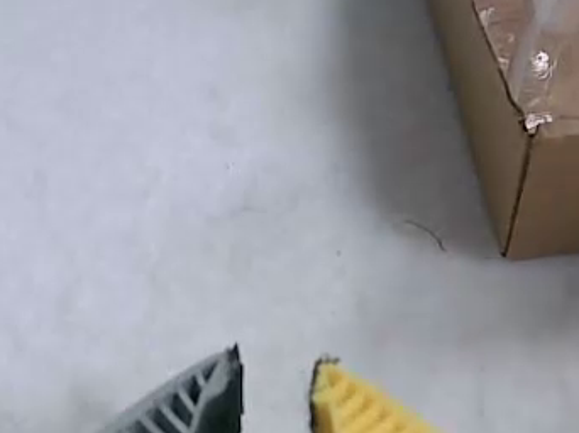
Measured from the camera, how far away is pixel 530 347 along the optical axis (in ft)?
0.616

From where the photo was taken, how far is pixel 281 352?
19.4cm

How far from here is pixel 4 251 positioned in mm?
220

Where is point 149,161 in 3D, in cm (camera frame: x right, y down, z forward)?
(-4.3, -1.7, 23.6)

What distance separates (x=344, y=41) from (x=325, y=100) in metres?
0.028

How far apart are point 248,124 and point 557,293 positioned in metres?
0.106

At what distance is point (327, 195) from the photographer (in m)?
0.222

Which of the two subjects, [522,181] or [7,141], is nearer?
[522,181]

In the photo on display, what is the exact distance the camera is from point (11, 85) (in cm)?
26.2

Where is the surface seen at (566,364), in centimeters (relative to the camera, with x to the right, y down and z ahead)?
(6.7, 3.6, 18.4)

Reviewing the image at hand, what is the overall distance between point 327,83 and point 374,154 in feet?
0.113

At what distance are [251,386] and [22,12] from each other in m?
0.176

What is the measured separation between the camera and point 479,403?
0.593 ft

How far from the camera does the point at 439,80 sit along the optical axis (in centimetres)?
24.6

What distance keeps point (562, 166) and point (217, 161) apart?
103mm

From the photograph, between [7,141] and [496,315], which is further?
[7,141]

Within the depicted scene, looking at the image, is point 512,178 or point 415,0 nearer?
point 512,178

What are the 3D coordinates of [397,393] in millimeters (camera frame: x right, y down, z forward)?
(26, 43, 185)

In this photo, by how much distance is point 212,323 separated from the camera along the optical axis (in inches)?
7.87

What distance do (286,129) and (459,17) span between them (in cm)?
6.1

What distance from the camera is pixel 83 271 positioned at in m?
0.214
